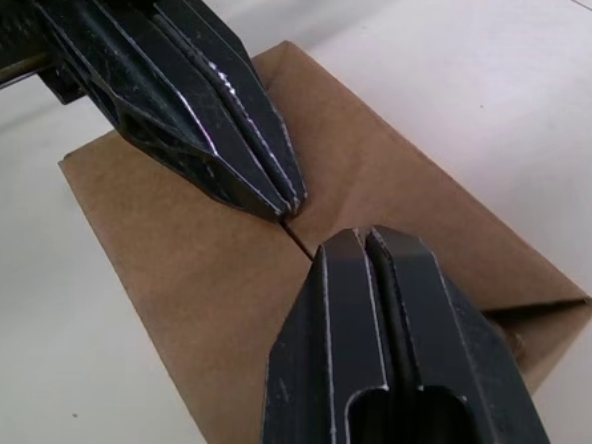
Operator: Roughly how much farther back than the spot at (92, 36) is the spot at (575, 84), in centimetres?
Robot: Approximately 11.6 centimetres
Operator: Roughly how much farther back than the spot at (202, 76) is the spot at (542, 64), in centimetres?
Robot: Approximately 12.3 centimetres
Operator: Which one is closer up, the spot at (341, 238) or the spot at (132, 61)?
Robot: The spot at (341, 238)
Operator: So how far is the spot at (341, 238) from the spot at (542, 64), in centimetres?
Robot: Approximately 19.5 centimetres
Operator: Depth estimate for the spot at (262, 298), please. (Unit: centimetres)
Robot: Approximately 10.3 centimetres
